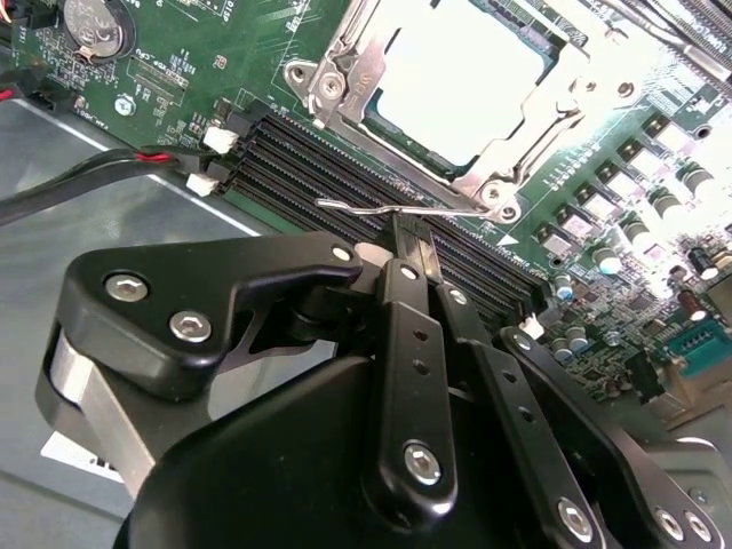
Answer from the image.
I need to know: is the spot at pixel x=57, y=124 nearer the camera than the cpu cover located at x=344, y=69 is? No
